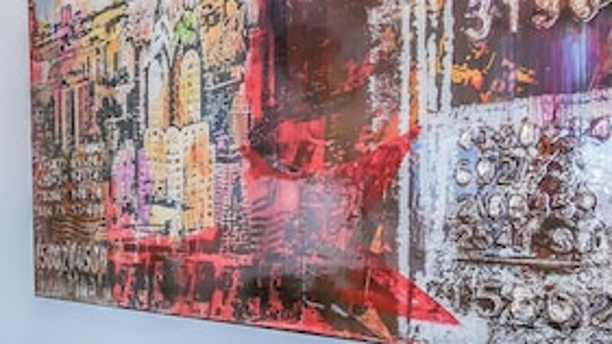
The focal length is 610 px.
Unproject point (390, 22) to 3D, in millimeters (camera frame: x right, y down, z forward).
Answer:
(115, -218, 1009)

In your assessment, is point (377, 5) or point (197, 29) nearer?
point (377, 5)

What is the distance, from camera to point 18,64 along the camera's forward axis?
5.51 ft

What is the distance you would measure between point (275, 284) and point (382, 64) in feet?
1.31

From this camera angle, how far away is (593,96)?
845mm

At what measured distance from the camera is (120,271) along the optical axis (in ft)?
4.40

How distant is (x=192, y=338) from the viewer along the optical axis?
3.99ft

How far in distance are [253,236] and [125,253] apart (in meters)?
0.38

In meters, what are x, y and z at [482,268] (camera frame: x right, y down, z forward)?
(0.23, 0.14, 0.89)

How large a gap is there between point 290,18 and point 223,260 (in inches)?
17.6

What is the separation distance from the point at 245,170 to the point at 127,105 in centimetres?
39

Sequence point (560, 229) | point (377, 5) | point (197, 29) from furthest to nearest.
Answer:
point (197, 29), point (377, 5), point (560, 229)

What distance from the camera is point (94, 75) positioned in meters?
1.44

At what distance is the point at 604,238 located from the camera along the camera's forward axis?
82 cm

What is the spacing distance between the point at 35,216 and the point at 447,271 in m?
1.12

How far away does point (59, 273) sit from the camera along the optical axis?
4.84ft

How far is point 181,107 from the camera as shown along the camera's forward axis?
4.13 feet

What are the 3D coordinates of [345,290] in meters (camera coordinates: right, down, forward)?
(0.06, 0.19, 1.01)

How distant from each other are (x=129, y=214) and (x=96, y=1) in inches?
20.7

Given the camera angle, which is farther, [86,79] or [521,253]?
[86,79]

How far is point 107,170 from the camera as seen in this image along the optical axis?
1.39 m

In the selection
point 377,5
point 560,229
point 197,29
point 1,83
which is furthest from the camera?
point 1,83

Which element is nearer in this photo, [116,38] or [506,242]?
[506,242]
